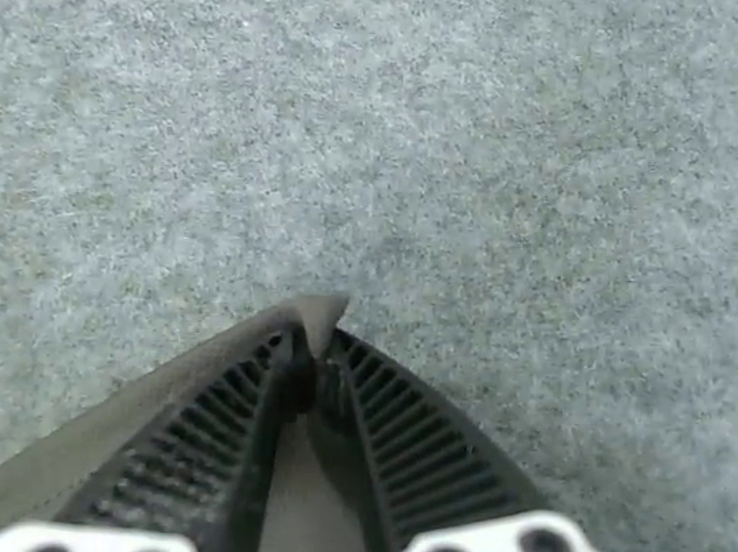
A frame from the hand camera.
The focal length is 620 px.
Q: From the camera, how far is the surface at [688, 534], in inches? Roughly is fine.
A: ~6 in
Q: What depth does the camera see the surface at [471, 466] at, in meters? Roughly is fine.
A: ~0.09 m
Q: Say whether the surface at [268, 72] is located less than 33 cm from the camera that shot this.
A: Yes
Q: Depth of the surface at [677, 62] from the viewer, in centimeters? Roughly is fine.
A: ~21 cm
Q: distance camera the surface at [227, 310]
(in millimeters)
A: ~178 mm
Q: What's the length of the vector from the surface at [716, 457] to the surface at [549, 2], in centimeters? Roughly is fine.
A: ~15 cm
